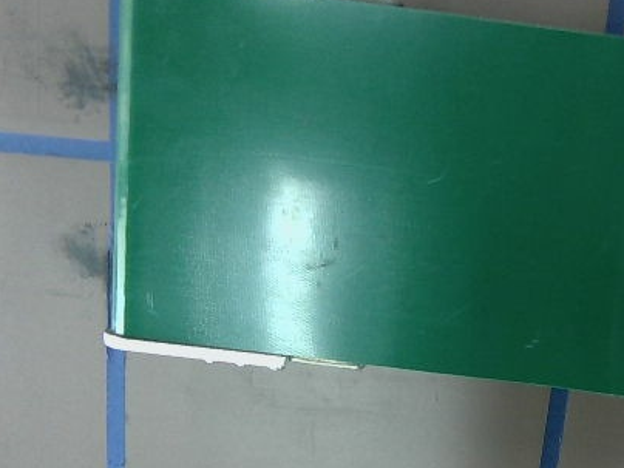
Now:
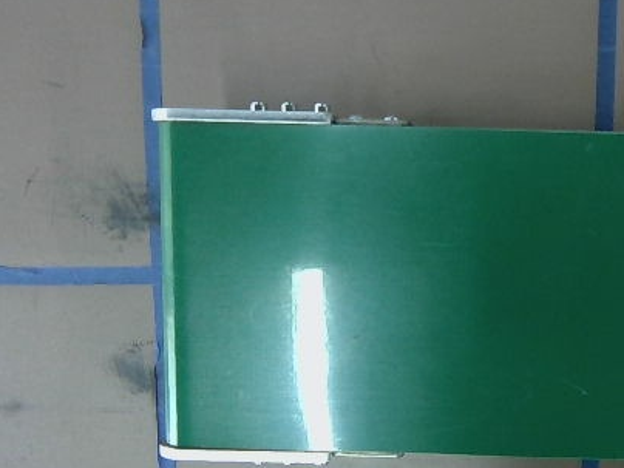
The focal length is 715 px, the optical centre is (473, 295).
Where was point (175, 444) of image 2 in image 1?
[122, 333]
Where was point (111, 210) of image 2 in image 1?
[69, 75]
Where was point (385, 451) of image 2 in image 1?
[346, 362]
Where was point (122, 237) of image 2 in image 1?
[79, 106]
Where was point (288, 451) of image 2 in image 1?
[241, 351]
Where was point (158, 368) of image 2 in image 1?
[111, 252]
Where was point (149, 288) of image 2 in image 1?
[106, 164]
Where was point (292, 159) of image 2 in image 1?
[267, 32]
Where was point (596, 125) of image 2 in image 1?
[606, 29]
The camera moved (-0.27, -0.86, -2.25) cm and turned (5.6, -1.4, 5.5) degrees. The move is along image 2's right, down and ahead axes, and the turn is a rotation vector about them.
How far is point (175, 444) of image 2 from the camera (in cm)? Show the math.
Same point in image 1: (122, 333)
Lens distortion: small
Corrected for the turn = (122, 333) rotated by (-5.6, 1.4, -5.5) degrees = (148, 436)
Parallax in x = 148 - 175 = -27 px
Pixels from centre = 148 - 473 = -325 px
Depth = (focal length · move right - pixels from centre · move ahead) / parallax = (715 · (-0.27) - (-325) · (-2.25)) / (-27) = (-193.05 - 731.25) / (-27) = -924.3 / (-27) = 34.2 cm
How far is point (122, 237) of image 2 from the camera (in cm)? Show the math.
Same point in image 1: (79, 106)
Lens distortion: small
Corrected for the turn = (79, 106) rotated by (-5.6, 1.4, -5.5) degrees = (96, 217)
Parallax in x = 96 - 122 = -26 px
Pixels from centre = 96 - 473 = -377 px
Depth = (focal length · move right - pixels from centre · move ahead) / parallax = (715 · (-0.27) - (-377) · (-2.25)) / (-26) = (-193.05 - 848.25) / (-26) = -1041.3 / (-26) = 40.0 cm
